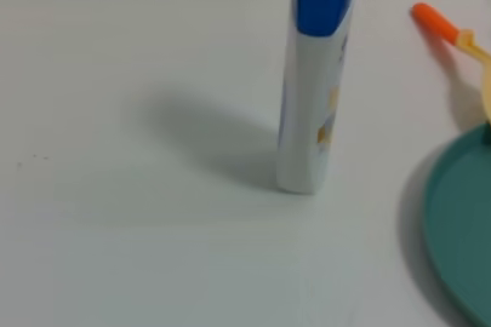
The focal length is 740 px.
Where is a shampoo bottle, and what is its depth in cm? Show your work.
Position in the image: (312, 84)
Opposite edges: (283, 76), (340, 83)
Size in the image = sqrt((340 - 283)**2 + (83 - 76)**2) = 57 px
Physical size ~ 3.1 cm
Distance = focal length * physical size / size in the image = 740 * 3.1 / 57 = 40.2 cm
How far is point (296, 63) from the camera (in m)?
0.395
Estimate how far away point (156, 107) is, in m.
0.521
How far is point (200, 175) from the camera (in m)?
0.477
